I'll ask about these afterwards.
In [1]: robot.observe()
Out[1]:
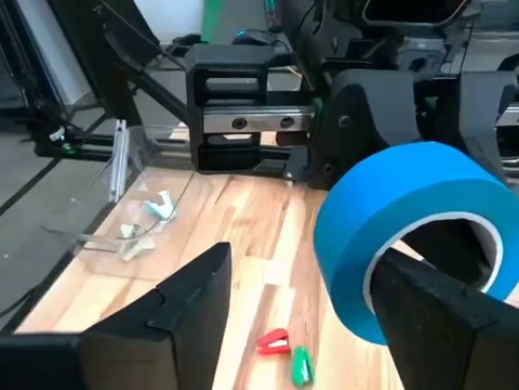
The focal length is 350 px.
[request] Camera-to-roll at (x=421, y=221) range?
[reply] 3.6 inches
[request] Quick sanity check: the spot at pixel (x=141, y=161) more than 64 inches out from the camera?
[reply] No
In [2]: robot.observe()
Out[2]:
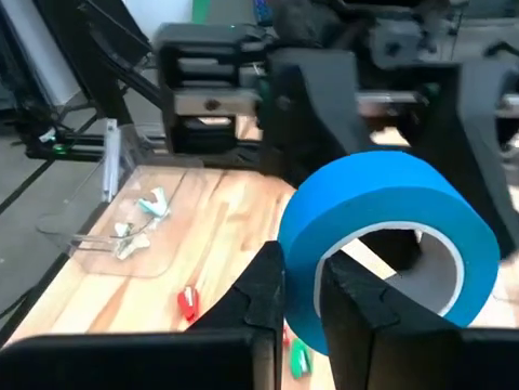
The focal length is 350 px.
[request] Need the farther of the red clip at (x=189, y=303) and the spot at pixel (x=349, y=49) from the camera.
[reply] The red clip at (x=189, y=303)
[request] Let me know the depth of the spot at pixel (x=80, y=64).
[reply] 21.9 inches
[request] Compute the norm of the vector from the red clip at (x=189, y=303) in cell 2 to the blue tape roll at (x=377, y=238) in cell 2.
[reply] 15.7 inches
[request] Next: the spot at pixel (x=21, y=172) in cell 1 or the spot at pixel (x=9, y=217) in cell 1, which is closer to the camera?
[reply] The spot at pixel (x=9, y=217) in cell 1
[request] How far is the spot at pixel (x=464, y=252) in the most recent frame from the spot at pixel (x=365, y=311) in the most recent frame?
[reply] 1.7 inches
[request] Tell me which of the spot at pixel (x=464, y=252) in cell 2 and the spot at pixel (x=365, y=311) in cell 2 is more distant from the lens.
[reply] The spot at pixel (x=464, y=252) in cell 2
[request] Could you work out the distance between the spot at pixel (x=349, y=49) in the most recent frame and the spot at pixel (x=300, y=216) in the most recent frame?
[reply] 3.8 inches
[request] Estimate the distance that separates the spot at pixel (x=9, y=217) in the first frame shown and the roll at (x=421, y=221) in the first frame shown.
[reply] 93.6 inches
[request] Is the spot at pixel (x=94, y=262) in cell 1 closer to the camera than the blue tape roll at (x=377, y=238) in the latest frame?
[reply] No
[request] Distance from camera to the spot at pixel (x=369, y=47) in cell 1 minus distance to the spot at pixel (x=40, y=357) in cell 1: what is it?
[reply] 4.6 inches
